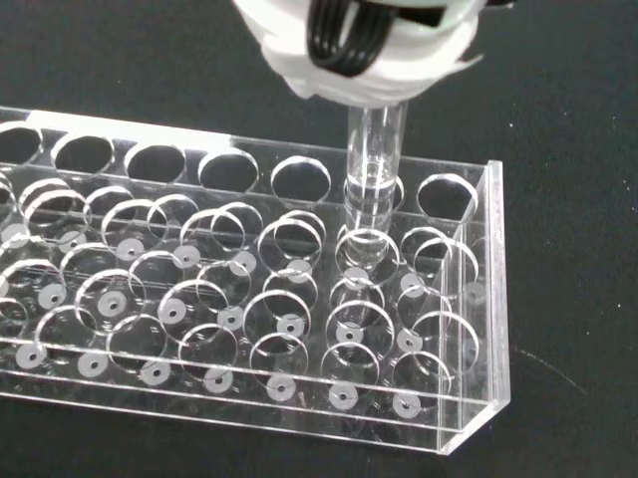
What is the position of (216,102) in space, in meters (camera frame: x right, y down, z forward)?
(-0.052, -0.068, 0.301)

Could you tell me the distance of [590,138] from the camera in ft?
0.992

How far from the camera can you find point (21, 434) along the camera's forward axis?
0.220 metres

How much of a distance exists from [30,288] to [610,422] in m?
0.231

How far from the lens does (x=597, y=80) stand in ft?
1.058

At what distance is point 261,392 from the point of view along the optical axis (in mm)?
230

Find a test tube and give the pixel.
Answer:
[375, 164]

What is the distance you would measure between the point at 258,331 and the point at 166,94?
13.5 centimetres

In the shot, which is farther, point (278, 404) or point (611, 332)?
point (611, 332)

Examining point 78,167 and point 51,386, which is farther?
point 78,167

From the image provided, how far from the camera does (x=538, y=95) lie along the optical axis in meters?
0.315

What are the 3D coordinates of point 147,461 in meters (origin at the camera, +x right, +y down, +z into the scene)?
(-0.062, 0.079, 0.217)

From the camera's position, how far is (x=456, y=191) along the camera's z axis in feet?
0.927

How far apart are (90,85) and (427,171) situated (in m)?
0.187

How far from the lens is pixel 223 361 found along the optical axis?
233 millimetres

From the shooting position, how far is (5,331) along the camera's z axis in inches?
9.25

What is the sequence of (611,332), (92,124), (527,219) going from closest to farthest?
(92,124) < (611,332) < (527,219)

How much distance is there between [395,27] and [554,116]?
207 mm

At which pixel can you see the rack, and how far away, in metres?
(250, 290), 0.248 metres
